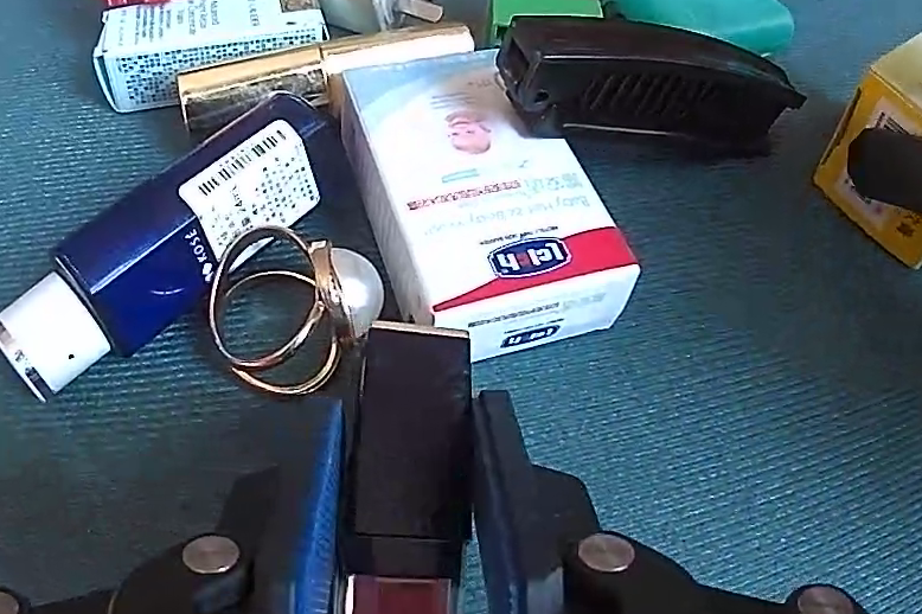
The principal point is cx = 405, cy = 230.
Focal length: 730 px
The camera defines the axes x right, y forward, z up. What's the position of the blue bottle relative to it in inches?

-1.7, 5.7, -0.1

